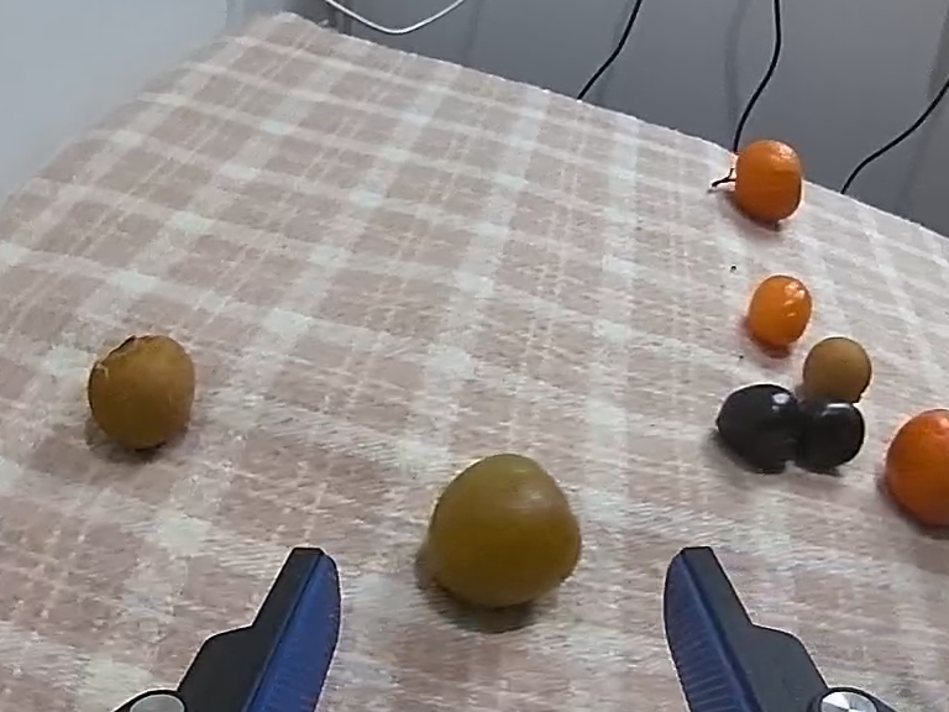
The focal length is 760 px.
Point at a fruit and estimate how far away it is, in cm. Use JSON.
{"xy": [501, 543], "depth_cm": 15.0}
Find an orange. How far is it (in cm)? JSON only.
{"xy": [781, 303], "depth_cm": 26.0}
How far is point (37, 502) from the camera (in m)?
0.148
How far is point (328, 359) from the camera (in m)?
0.206
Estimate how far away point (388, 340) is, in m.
0.218
